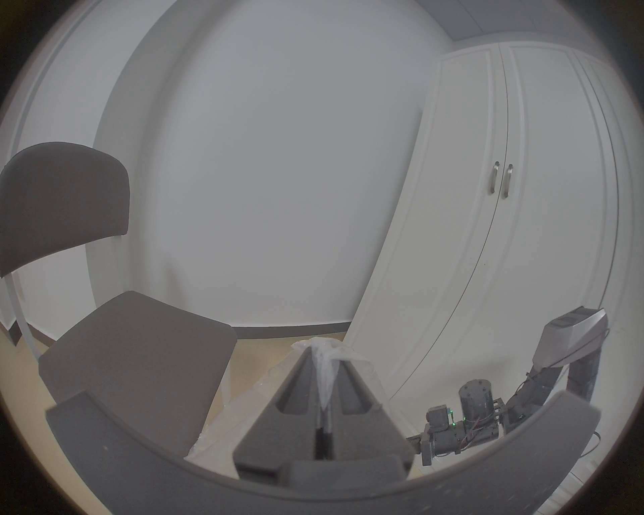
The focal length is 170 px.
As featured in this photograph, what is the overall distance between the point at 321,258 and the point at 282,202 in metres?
0.346

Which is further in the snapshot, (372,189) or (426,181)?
(372,189)

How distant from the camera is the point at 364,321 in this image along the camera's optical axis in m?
0.793

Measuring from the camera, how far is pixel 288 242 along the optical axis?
0.781m

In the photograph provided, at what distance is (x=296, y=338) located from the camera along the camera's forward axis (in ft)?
3.234

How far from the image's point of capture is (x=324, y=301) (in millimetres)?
1014

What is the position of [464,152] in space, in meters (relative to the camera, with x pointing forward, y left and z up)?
(0.438, -0.503, 0.373)

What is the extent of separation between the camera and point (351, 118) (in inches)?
26.15

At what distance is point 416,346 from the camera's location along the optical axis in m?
0.543

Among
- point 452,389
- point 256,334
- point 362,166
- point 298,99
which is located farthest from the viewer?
point 256,334

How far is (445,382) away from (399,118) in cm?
123.9

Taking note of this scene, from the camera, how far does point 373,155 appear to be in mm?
784

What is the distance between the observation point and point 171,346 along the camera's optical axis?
25.9 centimetres

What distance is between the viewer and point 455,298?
456mm

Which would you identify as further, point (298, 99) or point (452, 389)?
point (298, 99)

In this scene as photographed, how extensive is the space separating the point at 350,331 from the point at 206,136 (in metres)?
1.076

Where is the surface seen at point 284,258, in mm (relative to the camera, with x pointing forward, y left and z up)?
(801, 176, 1)

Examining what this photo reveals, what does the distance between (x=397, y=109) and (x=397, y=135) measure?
0.526 feet

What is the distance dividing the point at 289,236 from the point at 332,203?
25.6cm

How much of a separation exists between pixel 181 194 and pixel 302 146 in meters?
0.514

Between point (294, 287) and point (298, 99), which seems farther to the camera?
point (294, 287)

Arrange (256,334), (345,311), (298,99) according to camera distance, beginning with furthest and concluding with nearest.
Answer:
(345,311), (256,334), (298,99)

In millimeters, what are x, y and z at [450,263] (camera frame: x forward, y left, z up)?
(488, -424, -17)
